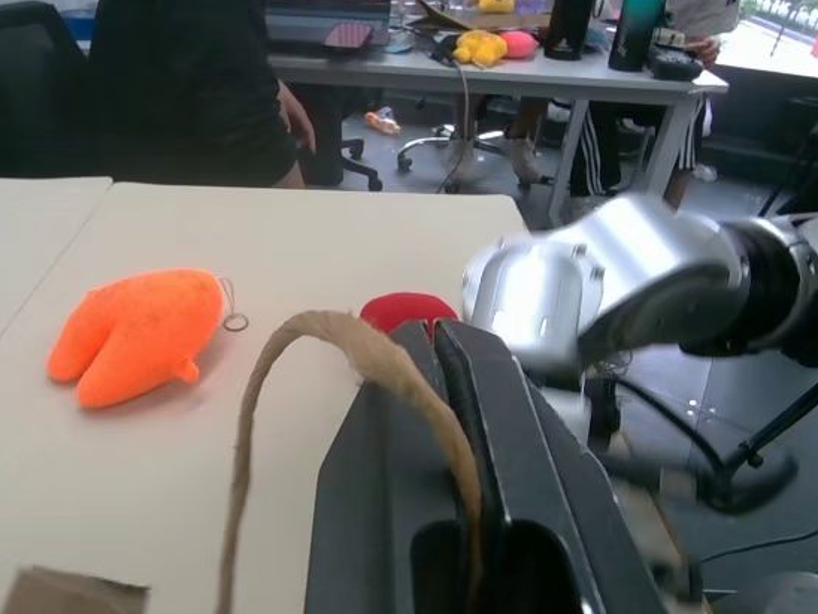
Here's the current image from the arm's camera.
For my lab report, what is the width of the orange plush toy in inches? -> 3.1 inches
Please tell me the depth of the orange plush toy as seen from the camera. Answer in inches. -> 15.4 inches
Measure longest side of the orange plush toy. Answer in inches. -> 4.8 inches
